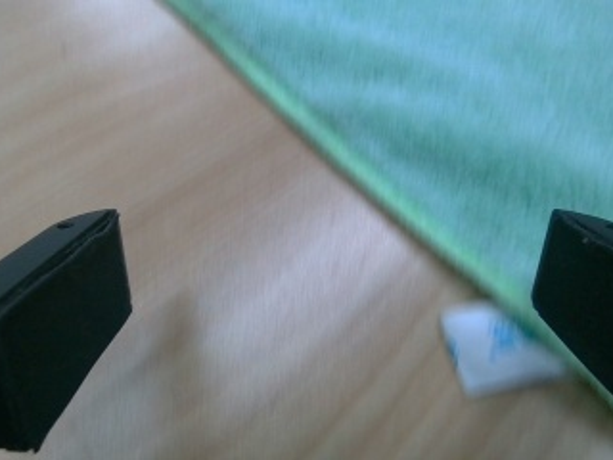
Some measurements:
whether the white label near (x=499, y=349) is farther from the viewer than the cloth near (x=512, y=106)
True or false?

False.

